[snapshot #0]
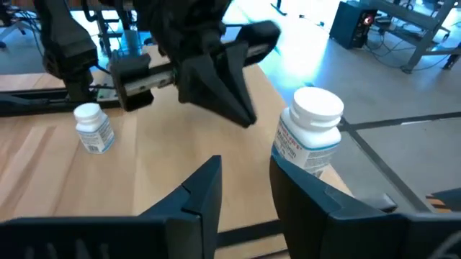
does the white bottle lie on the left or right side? right
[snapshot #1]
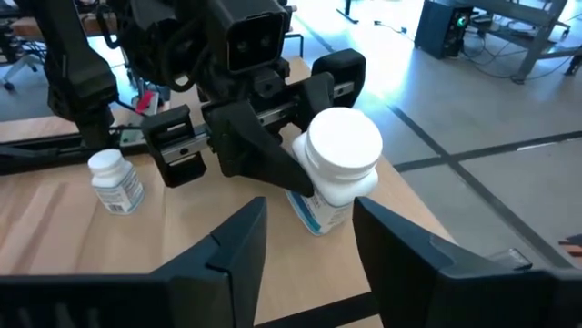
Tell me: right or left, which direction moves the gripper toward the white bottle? left
